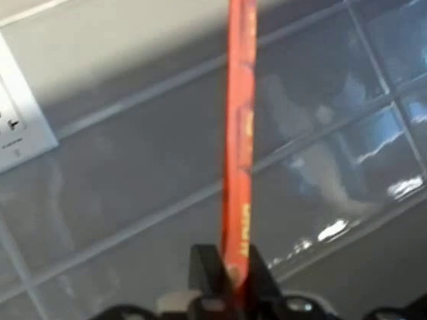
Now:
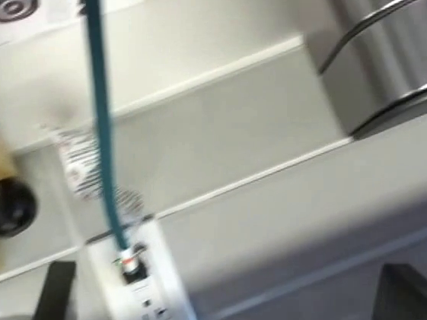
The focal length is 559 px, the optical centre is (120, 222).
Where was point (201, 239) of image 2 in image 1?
[51, 48]
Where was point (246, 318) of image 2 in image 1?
[104, 129]
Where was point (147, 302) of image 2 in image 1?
out of view
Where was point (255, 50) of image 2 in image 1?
out of view
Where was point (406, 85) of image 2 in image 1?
out of view
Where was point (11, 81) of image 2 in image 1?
out of view
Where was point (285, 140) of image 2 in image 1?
out of view
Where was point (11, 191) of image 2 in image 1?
out of view
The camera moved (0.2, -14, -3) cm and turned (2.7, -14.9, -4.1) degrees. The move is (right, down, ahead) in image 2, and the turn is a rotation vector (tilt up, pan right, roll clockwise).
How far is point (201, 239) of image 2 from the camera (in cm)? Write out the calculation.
In image 1: (51, 48)
Lens distortion: small
Corrected for the turn = (51, 48) rotated by (-2.7, 14.9, 4.1) degrees = (209, 77)
Parallax in y = 77 - 239 = -162 px
Pixels from centre = 77 - 222 = -145 px
Depth = (focal length * move down - pixels from centre * move ahead) / parallax = (559 * (-14) - (-145) * (-3)) / (-162) = (-7826 - 435) / (-162) = -8261 / (-162) = 51.0 cm
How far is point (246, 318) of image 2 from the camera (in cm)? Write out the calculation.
In image 1: (104, 129)
Lens distortion: small
Corrected for the turn = (104, 129) rotated by (-2.7, 14.9, 4.1) degrees = (257, 158)
Parallax in y = 158 - 318 = -160 px
Pixels from centre = 158 - 222 = -64 px
Depth = (focal length * move down - pixels from centre * move ahead) / parallax = (559 * (-14) - (-64) * (-3)) / (-160) = (-7826 - 192) / (-160) = -8018 / (-160) = 50.1 cm
